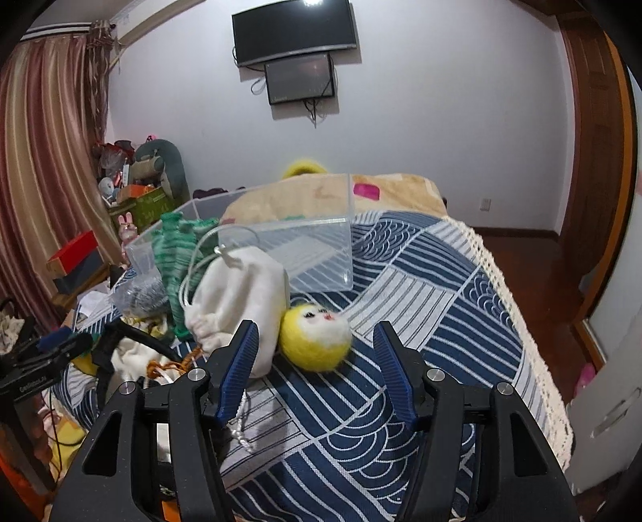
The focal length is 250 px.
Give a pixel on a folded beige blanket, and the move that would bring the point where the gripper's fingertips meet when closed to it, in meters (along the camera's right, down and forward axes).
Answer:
(401,193), offset (0.281, -0.273, 0.609)

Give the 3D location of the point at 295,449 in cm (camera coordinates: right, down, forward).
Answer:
(-1.0, 9.8, 10.8)

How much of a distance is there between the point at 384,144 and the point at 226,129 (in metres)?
1.026

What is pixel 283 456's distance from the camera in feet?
0.338

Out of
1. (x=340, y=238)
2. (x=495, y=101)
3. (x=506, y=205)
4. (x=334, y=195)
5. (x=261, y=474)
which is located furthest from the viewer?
(x=506, y=205)

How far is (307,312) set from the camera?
0.153m

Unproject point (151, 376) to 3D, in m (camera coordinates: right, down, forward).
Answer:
(-0.092, 0.062, 0.108)

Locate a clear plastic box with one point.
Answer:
[321,257]

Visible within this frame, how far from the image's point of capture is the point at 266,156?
1490 millimetres

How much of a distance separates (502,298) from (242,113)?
1.665 metres

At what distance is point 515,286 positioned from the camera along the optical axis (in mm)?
1097

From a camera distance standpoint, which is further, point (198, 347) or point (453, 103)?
point (453, 103)

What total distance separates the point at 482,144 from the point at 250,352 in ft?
5.892

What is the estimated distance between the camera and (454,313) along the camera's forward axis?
0.161m

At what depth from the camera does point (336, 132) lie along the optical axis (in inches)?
53.22

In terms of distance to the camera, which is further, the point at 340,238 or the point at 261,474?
the point at 340,238

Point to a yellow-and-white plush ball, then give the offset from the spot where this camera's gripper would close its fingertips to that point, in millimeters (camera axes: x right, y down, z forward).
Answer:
(315, 341), offset (0, 6, 9)

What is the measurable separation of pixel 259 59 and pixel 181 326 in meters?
1.568

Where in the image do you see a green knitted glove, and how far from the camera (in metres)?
[177, 257], 0.188 metres

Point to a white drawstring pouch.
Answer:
[241, 297]

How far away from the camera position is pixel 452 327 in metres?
0.154

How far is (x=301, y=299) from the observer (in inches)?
8.69
